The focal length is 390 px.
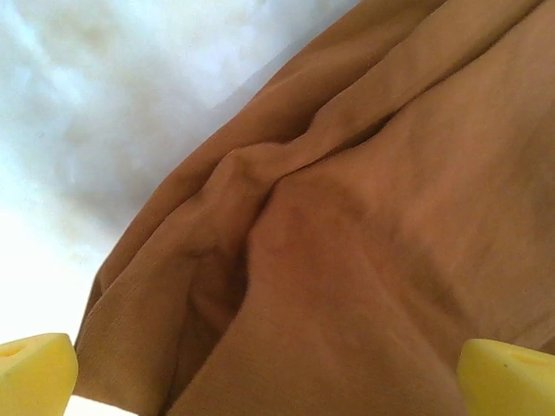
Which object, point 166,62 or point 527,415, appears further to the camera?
point 166,62

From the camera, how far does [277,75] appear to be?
0.518 feet

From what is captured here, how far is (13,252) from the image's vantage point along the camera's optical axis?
139 mm

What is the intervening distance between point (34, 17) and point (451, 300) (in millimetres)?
240

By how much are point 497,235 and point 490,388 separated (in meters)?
0.171

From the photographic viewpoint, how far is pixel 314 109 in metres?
0.161

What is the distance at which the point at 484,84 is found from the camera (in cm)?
19.1

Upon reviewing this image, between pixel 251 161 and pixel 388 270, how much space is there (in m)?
0.100

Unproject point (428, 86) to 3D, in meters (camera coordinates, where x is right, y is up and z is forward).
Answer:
(0.069, 0.056, 0.179)

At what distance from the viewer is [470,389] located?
9.1cm

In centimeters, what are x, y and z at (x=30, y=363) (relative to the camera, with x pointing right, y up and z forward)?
(-5.0, -3.2, 7.6)

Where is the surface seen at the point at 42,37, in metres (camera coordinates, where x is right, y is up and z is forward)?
(-0.082, 0.060, 0.132)

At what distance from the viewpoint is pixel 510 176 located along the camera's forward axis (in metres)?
0.224

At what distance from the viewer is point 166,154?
0.511 feet

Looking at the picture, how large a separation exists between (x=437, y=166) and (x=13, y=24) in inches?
7.41

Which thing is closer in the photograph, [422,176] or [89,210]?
[89,210]

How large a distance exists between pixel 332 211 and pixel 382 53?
7.2cm

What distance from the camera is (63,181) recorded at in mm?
142

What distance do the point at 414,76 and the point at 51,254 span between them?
167 millimetres

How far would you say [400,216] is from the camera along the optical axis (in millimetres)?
196

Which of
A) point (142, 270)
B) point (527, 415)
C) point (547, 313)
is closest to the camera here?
point (527, 415)

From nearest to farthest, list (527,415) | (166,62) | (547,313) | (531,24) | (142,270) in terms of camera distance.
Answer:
1. (527,415)
2. (142,270)
3. (166,62)
4. (531,24)
5. (547,313)
